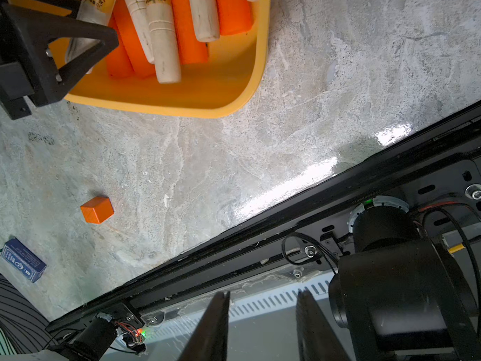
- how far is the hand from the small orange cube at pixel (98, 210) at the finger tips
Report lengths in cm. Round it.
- 37 cm.
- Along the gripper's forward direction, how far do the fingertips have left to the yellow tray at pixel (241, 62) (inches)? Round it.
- 8 in.
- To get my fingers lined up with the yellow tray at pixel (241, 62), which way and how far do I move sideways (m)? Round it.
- Left by 0.02 m.
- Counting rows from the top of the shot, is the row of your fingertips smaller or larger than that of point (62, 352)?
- Smaller.
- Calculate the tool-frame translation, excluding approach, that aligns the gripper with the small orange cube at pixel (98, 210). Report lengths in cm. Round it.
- Left by 25 cm and down by 13 cm.
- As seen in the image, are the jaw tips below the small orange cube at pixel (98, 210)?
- Yes.
